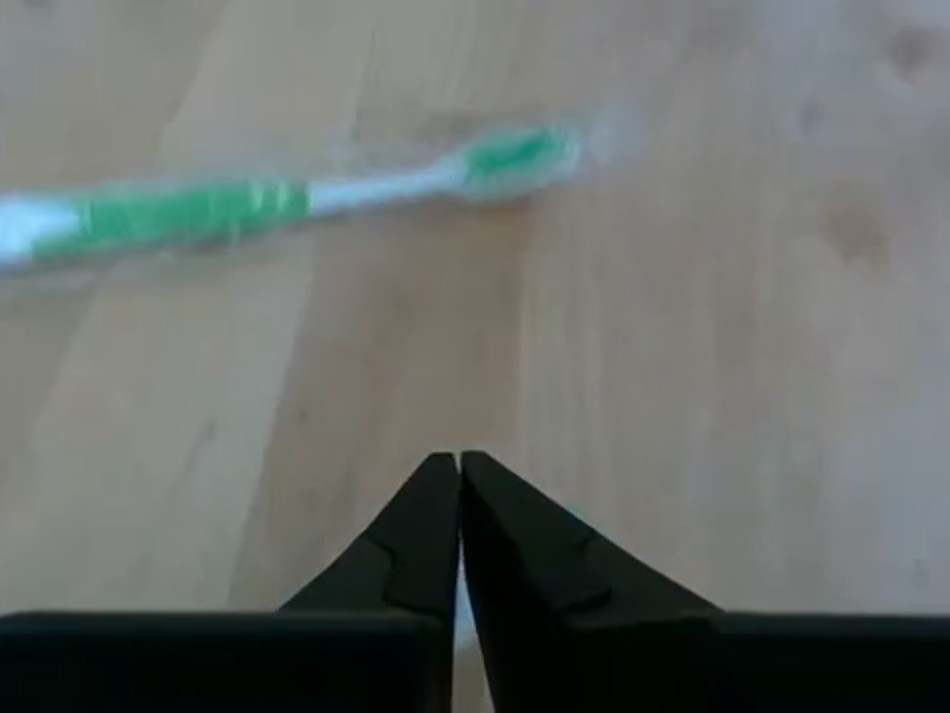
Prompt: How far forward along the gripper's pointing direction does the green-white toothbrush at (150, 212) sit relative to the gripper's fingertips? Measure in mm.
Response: Around 58 millimeters to go.

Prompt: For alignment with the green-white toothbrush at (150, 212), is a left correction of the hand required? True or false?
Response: true

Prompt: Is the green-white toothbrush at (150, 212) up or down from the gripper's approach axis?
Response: It's up.

